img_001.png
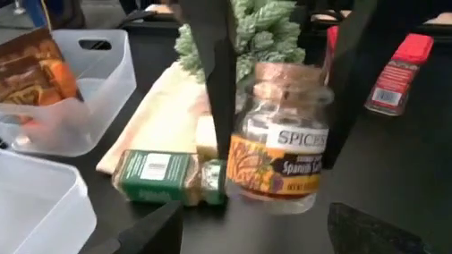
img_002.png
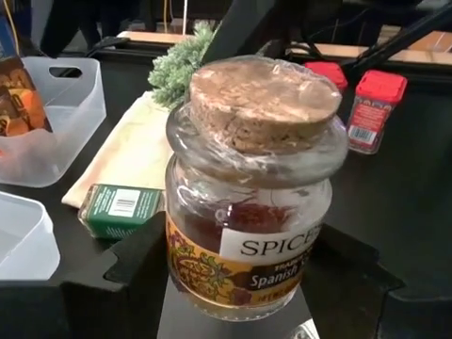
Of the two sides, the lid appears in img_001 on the right.
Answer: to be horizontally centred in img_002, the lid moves left.
